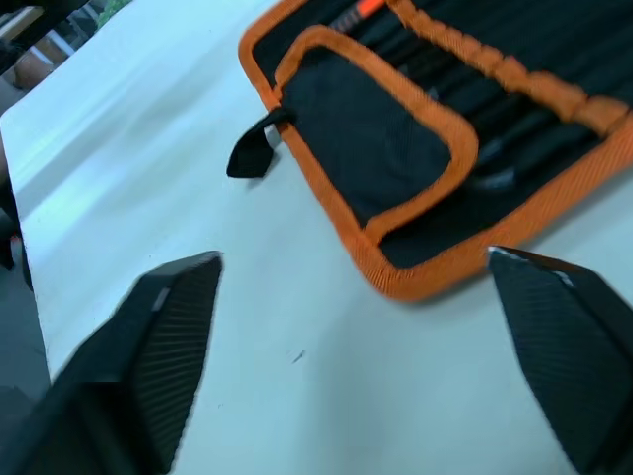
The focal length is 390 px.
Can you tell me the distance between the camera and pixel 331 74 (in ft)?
0.68

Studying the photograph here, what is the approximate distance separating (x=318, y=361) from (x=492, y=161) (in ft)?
0.30

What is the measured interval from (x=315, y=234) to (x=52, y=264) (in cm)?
21.1

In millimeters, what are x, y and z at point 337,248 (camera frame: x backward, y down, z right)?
(-164, 5, 8)

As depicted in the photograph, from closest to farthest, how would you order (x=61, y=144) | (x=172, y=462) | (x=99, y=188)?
(x=172, y=462)
(x=99, y=188)
(x=61, y=144)

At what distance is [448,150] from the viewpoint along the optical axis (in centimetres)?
14.0

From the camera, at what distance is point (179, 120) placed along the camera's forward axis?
308 mm

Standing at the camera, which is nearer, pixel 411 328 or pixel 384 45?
pixel 411 328

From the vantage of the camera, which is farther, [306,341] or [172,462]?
[306,341]

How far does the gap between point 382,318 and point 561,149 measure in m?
0.08

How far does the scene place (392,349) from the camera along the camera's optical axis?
0.426 ft

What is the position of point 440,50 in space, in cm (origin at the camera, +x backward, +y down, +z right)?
(-17.7, -8.4, 5.6)

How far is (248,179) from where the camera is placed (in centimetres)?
22.5

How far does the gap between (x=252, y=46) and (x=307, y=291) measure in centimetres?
17.7

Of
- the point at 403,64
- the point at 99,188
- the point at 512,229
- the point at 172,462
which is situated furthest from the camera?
the point at 99,188

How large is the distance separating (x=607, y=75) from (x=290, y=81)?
0.15m

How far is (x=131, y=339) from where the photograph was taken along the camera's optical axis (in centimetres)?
6.1

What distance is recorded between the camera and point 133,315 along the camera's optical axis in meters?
0.07

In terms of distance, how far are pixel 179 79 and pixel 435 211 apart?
0.992 ft

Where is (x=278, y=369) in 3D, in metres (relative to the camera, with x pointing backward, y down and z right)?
(-0.145, 0.048, -0.014)

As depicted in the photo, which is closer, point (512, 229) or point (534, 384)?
point (534, 384)

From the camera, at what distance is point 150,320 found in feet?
0.21

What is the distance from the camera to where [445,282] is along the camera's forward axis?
0.404 feet
